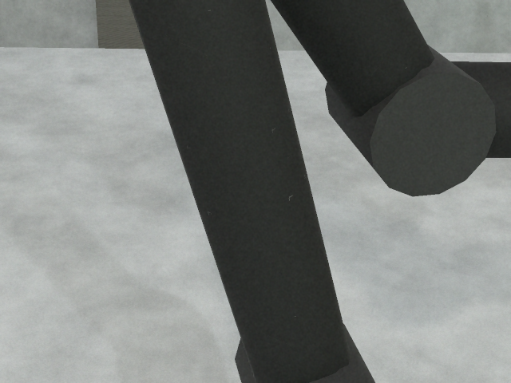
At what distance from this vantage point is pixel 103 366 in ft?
1.656

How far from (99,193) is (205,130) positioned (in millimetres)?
474

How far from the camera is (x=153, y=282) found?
58.8 cm

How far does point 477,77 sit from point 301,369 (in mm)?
134

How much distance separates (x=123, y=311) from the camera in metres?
0.556

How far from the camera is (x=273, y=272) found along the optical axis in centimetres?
27.7

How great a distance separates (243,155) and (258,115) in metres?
0.014

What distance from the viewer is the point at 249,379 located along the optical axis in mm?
332

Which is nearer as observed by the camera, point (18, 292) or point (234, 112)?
point (234, 112)

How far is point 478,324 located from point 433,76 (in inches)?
11.95

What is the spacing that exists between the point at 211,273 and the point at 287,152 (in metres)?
0.350

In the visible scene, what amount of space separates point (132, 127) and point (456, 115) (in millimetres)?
569

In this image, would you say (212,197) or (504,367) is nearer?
(212,197)

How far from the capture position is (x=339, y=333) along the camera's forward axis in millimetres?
307

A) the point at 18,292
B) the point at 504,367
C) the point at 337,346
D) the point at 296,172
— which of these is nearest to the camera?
the point at 296,172

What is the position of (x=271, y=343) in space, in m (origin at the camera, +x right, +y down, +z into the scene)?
(0.006, 0.056, 0.295)

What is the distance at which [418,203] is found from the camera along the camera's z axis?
0.708m

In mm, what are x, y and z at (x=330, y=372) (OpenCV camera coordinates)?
(29, 69, 307)

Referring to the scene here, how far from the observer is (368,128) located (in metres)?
0.307

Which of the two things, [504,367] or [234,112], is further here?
[504,367]

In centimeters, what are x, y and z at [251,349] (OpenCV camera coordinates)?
(-0.2, 6.0, 30.5)

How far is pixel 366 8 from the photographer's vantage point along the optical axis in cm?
27.3

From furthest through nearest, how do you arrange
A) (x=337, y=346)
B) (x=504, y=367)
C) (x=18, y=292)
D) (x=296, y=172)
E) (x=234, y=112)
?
(x=18, y=292) → (x=504, y=367) → (x=337, y=346) → (x=296, y=172) → (x=234, y=112)
